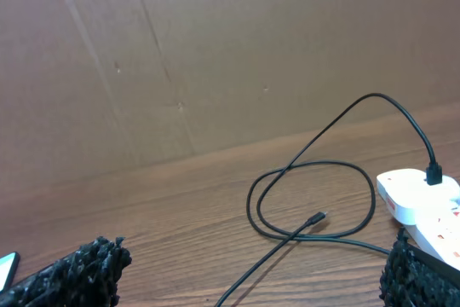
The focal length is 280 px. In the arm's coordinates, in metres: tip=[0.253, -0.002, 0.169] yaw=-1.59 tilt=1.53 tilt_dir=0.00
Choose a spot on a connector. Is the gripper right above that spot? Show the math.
Connector: at (434, 169)
Going straight down, the gripper lands: below the picture
Offset right in the picture ~ 0.162 m
Offset up in the picture ~ 0.176 m
Picture right, in the arm's axes = (cos(yaw), sin(yaw)) = (cos(-1.59), sin(-1.59)) = (-0.019, -1.000)
Picture up, in the arm's axes = (-sin(yaw), cos(yaw)) = (1.000, -0.019)
Move = offset right * picture right + offset up * picture up = 0.162 * (-0.019, -1.000) + 0.176 * (1.000, -0.019) = (0.173, -0.165) m
New position = tip + move = (0.253, -0.002) + (0.173, -0.165) = (0.426, -0.167) m
Distance to move = sqrt(0.173**2 + (-0.165)**2) = 0.239 m
Lined up (within 0.02 m)? 0.239 >= 0.02, so no
